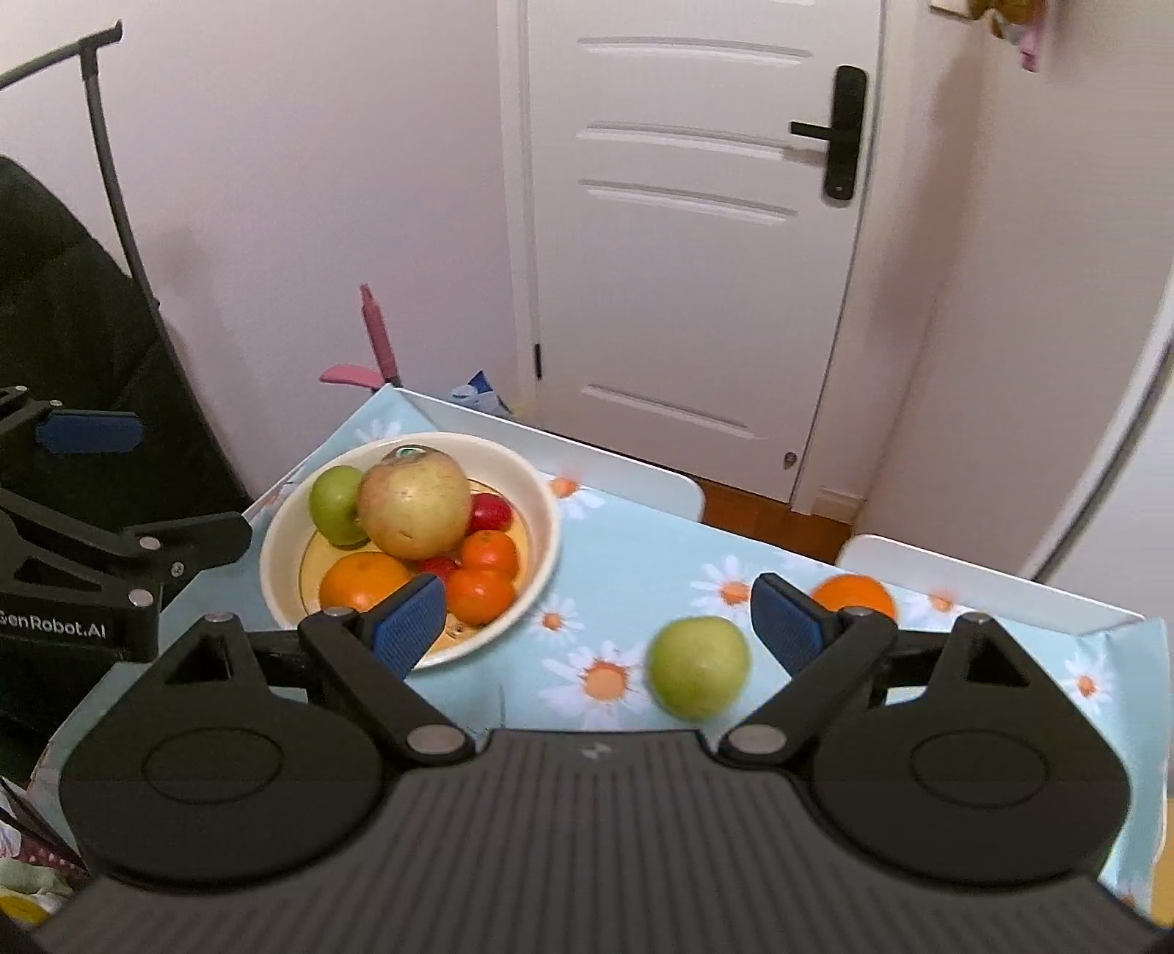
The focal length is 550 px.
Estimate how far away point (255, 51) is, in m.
0.52
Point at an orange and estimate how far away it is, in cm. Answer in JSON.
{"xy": [855, 593], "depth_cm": 27.5}
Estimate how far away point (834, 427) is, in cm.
124.1
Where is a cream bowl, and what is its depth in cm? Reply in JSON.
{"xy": [540, 500], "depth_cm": 36.0}
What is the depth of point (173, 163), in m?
0.50
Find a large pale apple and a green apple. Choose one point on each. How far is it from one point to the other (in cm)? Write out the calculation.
Large pale apple: pixel (415, 503), depth ~ 29.4 cm
Green apple: pixel (334, 503), depth ~ 32.6 cm
Offset in the image plane ~ 6.8 cm
Depth offset = 32.6 - 29.4 = 3.2 cm
Distance = sqrt(offset in the image plane**2 + depth offset**2) = sqrt(6.8**2 + 3.2**2) = 7.5 cm
